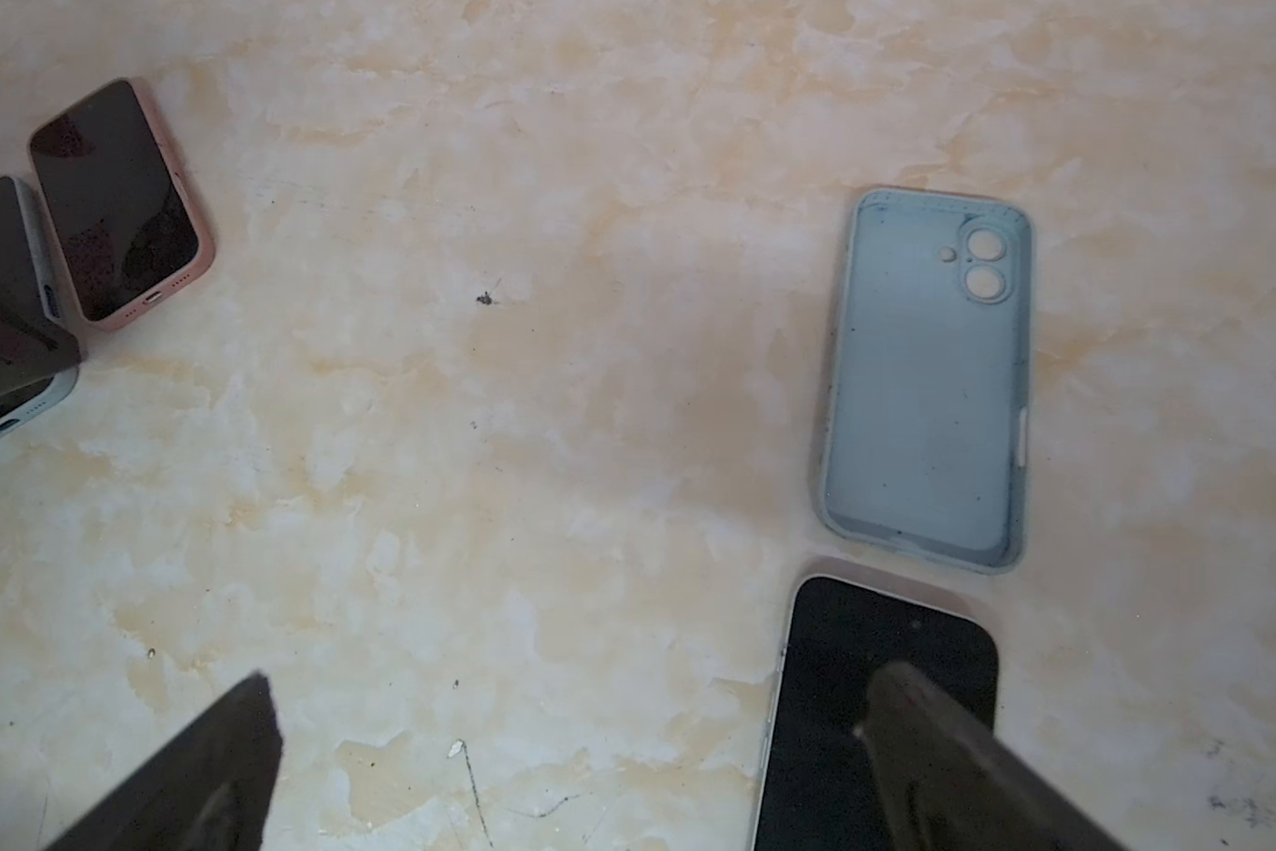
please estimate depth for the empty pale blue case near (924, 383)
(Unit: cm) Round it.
26 cm
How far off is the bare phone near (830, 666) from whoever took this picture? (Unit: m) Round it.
0.22 m
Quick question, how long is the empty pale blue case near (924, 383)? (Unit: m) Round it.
0.15 m
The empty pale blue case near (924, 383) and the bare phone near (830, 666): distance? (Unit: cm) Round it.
12 cm
